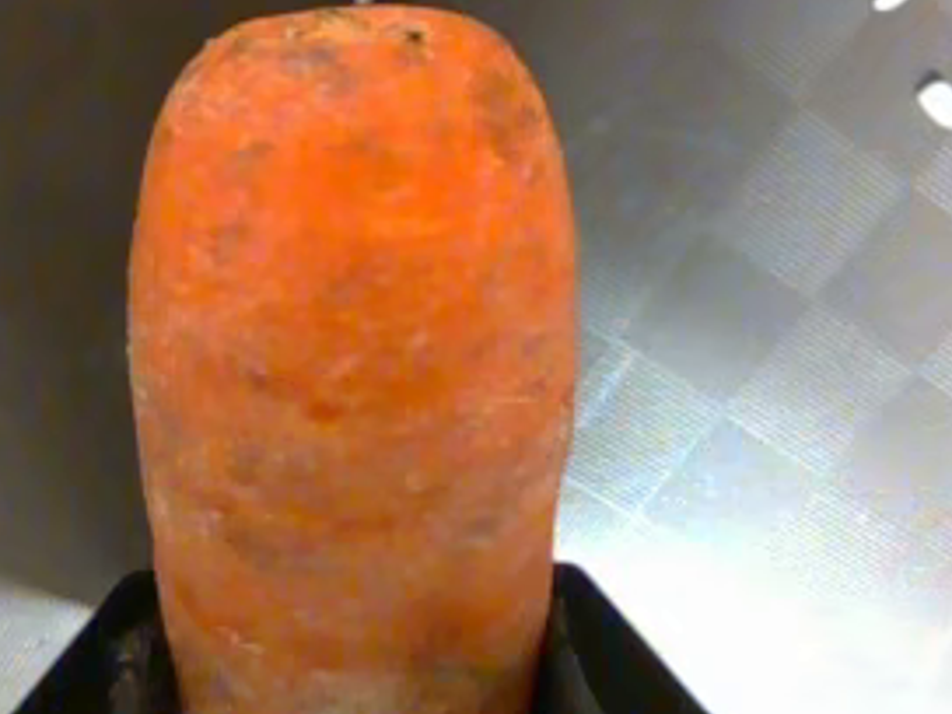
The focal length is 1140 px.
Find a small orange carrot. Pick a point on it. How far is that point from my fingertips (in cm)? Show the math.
Where the fingertips would meet: pixel (347, 625), depth ≈ 9.5 cm
Small orange carrot: pixel (351, 362), depth ≈ 6.9 cm
Forward = object depth − fingertip depth = 6.9 − 9.5 = -2.6 cm
Right of the fingertips ≈ 0.1 cm
Down from the fingertips ≈ -2.5 cm
Straight-line distance = √(forward² + right² + down²) = √((-2.6)² + 0.1² + (-2.5)²) = 3.6 cm
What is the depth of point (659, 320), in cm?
9.6
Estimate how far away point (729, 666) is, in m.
0.108
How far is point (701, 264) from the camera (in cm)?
9.5
